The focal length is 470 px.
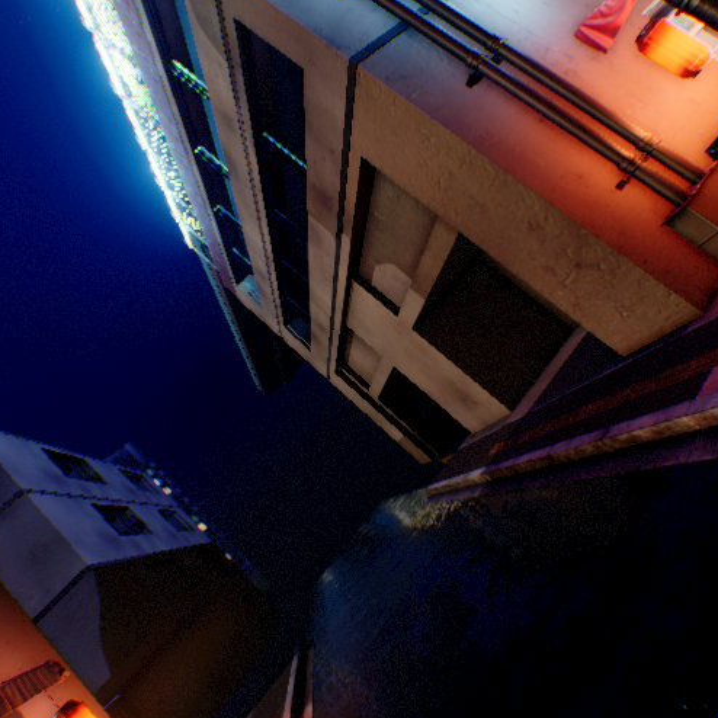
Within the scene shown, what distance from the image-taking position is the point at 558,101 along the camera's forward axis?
661cm

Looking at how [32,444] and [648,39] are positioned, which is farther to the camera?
[32,444]

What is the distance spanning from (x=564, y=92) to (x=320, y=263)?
7.52 meters

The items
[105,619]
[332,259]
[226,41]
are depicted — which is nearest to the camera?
[226,41]

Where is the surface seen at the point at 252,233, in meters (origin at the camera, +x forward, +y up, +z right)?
(14.59, 4.02, -3.38)

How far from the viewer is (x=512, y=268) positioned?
7.38 metres

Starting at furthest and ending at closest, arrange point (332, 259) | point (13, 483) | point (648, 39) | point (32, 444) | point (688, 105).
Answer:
1. point (32, 444)
2. point (13, 483)
3. point (332, 259)
4. point (688, 105)
5. point (648, 39)

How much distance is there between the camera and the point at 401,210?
9196mm

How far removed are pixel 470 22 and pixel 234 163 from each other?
281 inches

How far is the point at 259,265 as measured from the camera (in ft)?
53.9

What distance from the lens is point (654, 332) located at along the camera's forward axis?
20.8 ft

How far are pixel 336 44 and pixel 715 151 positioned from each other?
5547 millimetres

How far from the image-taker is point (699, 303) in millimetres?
5680

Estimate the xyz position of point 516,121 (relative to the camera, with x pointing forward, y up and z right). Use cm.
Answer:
(641, 337, 223)

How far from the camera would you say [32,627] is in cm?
808

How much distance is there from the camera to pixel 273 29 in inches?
281

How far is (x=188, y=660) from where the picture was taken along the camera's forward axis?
1914 centimetres

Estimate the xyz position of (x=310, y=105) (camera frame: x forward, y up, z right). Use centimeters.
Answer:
(790, 443, -85)

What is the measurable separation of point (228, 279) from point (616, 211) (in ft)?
59.1

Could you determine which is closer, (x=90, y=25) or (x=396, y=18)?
(x=396, y=18)

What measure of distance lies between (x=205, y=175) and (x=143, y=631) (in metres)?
13.1

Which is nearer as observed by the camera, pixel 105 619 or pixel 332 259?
pixel 332 259

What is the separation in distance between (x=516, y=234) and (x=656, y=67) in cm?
357
